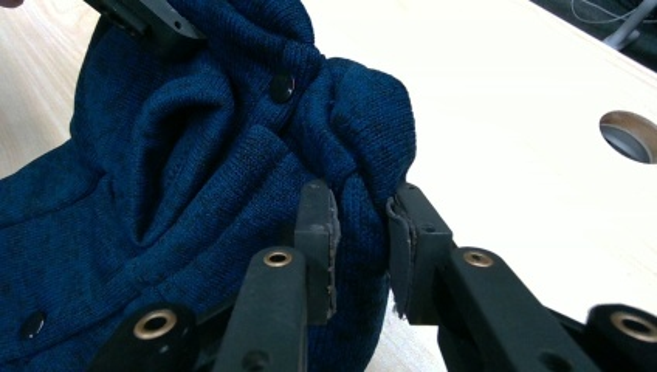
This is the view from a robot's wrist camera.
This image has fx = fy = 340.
Operator: Looking at this photo, what's the depth of the dark snap at 281,87? (Unit: m)
Robot: Around 0.115 meters.
Operator: Tell me if the spot at pixel 103,51 is farther away than the spot at pixel 20,180. Reply YES or NO.
Robot: NO.
Operator: Along the viewing direction, how far away is the spot at pixel 436,72? (Unit: m)
Robot: Around 0.273 meters.
Operator: Determine whether the spot at pixel 154,154 or the spot at pixel 416,24 is closer to the camera.
Robot: The spot at pixel 154,154.
Operator: Depth of the spot at pixel 468,337 from the viewer? (Unit: m)
Robot: Around 0.063 meters.
Operator: What distance separates the spot at pixel 213,293 from the camera? (Unit: m)
Robot: Around 0.120 meters.
Operator: how far the dark snap at 281,87 from the spot at pixel 468,337
(Unit: m)
Robot: Around 0.091 meters.
